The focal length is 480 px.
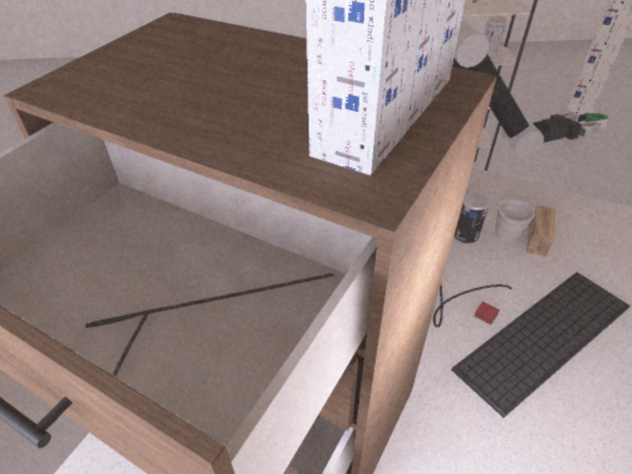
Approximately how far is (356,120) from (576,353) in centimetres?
88.8

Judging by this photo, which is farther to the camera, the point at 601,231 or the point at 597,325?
the point at 601,231

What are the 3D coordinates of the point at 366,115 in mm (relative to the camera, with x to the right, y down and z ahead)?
(37, -89, 358)

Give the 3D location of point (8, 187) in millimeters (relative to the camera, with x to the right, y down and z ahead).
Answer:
(-337, -54, 511)

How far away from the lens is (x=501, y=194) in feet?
4.631

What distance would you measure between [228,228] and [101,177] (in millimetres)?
191

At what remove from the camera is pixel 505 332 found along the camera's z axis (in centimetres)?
104.5

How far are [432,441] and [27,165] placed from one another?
2.618ft

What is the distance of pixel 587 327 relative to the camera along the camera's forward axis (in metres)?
1.054

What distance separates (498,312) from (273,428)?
880 mm

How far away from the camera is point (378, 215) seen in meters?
0.356

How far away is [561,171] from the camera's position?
8.545ft

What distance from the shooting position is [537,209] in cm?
126.4

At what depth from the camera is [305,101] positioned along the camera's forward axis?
48.2 cm

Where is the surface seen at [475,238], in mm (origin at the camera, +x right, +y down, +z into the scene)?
(408, 4, 1252)

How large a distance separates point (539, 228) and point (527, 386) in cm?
43.0

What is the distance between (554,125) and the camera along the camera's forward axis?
1367 millimetres

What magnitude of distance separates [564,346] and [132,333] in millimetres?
901

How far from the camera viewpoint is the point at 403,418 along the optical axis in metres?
0.923
